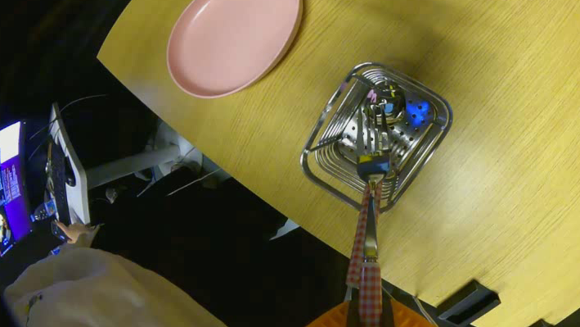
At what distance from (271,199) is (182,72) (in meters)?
0.234

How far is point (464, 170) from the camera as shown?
217mm

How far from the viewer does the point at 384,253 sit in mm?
270

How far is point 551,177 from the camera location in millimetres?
173

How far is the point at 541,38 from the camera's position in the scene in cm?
15.5

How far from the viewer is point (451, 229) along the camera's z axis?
23.1 cm

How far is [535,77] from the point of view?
0.168 m

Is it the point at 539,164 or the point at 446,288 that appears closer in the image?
the point at 539,164

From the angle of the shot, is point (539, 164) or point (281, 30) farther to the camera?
point (281, 30)

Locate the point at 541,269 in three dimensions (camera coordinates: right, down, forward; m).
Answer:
(0.286, 0.136, 0.185)

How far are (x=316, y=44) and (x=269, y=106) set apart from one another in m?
0.091

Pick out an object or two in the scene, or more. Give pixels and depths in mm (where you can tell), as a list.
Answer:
- pink plate [235, 31]: 296 mm
- wooden table [539, 142]: 176 mm
- wire cutlery holder [334, 170]

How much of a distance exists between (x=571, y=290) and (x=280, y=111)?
46.7 cm

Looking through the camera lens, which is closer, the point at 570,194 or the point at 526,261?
the point at 570,194

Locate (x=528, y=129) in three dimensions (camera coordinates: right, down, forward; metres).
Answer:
(0.219, -0.049, 0.181)

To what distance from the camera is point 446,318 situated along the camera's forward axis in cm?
24.2

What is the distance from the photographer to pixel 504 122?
191 mm

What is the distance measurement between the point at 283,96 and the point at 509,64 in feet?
0.775
